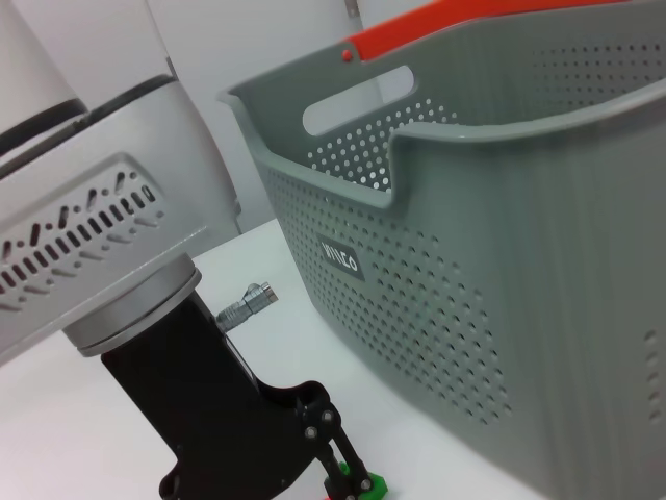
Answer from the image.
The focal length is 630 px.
Of the storage bin at column 500, row 302 and the small black label at column 341, row 258, the camera is closer to the storage bin.
Of the surface at column 21, row 285 and the surface at column 559, row 71, the one with the larger depth is the surface at column 559, row 71.
The z-distance from the camera to the surface at column 171, row 60 is seven hundred forty-nine millimetres.
The distance from the camera to the surface at column 373, row 395 comes out to four hundred eighteen millimetres.
Looking through the camera, the surface at column 552, row 357 is about two hundred forty-three millimetres away.
